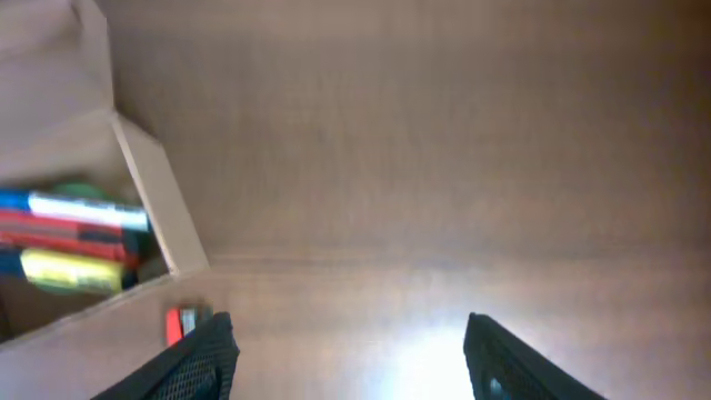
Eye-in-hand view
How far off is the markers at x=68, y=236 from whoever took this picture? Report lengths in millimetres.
304 millimetres
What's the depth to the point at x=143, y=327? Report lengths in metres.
0.357 metres
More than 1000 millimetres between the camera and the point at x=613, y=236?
No
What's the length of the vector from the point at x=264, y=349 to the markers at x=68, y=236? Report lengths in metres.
0.207 metres
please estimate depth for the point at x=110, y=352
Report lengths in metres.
0.350 metres
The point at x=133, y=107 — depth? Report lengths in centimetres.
38.0 centimetres
